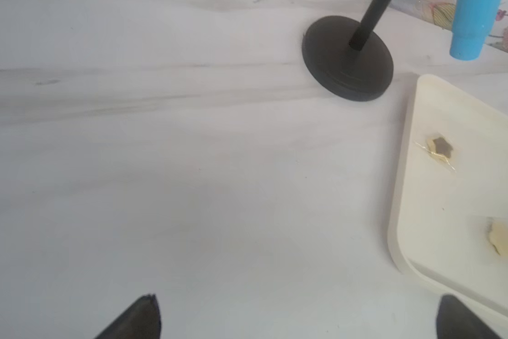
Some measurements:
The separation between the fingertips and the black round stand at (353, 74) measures 264 mm.
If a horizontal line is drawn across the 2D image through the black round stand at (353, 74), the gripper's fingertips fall below it.
